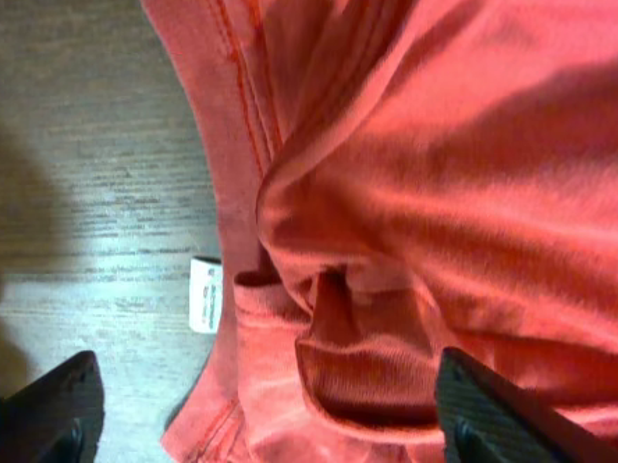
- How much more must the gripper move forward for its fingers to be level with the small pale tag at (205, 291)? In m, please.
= 0.059
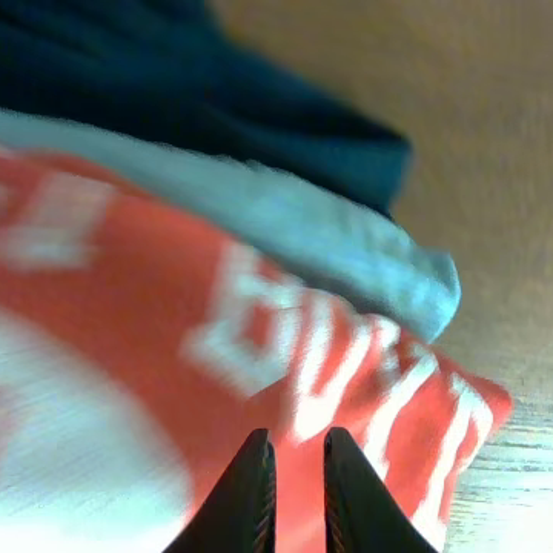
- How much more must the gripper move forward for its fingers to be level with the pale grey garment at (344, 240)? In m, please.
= 0.061
